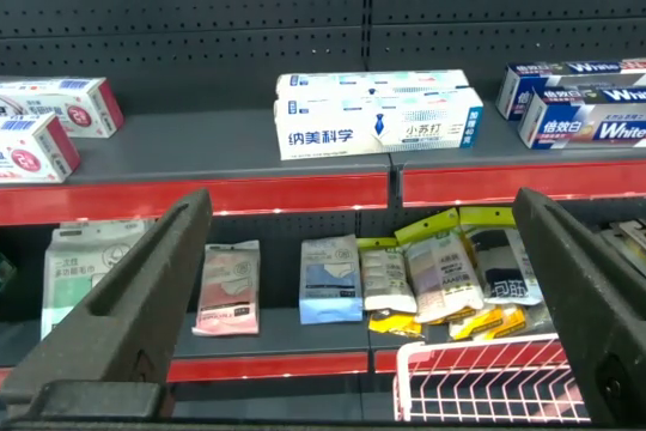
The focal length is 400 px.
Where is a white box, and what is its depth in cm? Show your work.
Pixel: (5, 149)
Endpoints: (14, 116), (14, 182)
Apparent span = 182 − 116 = 66 px
True span ≈ 7.0 cm
Depth = focal length × true span ÷ apparent span = 400 × 7.0 ÷ 66 = 42.4 cm
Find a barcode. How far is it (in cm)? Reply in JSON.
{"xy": [11, 125], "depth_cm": 38.7}
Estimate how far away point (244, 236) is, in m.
0.88
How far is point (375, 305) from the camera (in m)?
0.73
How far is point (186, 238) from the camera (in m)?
0.10
